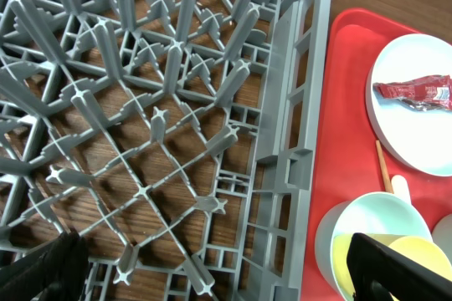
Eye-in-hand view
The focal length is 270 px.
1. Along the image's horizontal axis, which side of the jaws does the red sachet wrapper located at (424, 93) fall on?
right
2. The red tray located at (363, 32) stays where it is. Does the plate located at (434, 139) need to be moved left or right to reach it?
left
